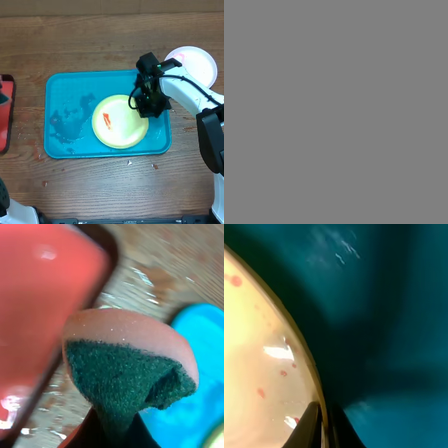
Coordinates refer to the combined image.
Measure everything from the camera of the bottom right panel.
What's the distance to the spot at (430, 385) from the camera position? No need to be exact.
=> 9 cm
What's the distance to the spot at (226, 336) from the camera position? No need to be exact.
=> 8 cm
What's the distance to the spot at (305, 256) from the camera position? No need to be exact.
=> 7 cm
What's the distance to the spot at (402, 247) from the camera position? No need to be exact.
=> 7 cm
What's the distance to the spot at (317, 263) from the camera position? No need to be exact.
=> 7 cm
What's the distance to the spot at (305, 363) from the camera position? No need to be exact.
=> 8 cm
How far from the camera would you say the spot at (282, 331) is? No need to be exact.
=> 8 cm
